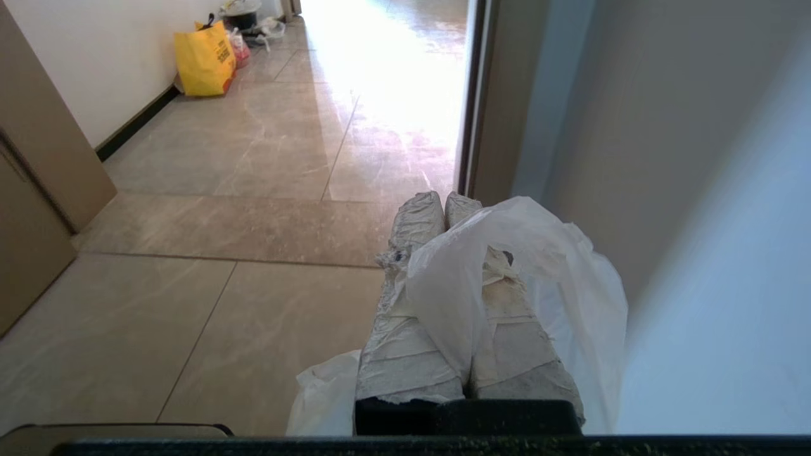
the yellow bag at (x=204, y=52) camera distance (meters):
1.6
